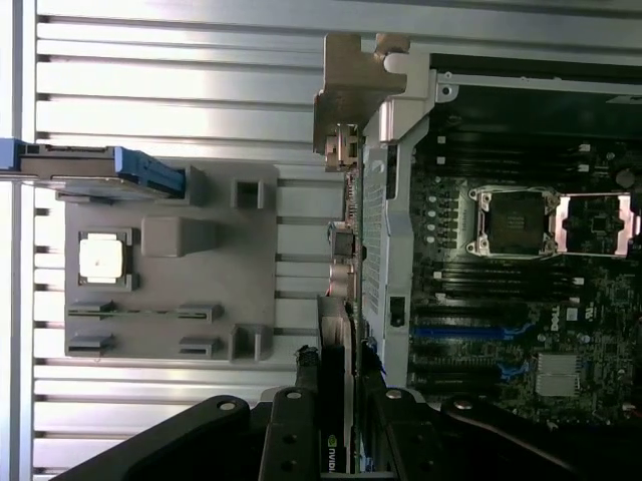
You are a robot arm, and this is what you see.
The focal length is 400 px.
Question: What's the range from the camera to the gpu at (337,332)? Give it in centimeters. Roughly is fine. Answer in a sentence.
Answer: The gpu at (337,332) has a depth from the camera of 14 cm.

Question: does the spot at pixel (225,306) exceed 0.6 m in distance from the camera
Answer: no

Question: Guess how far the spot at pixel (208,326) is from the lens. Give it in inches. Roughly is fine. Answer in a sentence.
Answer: The camera is separated from the spot at pixel (208,326) by 16 in.

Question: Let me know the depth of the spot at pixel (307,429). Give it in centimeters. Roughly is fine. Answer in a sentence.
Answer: The spot at pixel (307,429) lies at roughly 9 cm from the camera.

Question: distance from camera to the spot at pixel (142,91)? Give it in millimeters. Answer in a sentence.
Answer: The spot at pixel (142,91) has a depth from the camera of 412 mm.

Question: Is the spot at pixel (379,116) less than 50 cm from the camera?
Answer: yes

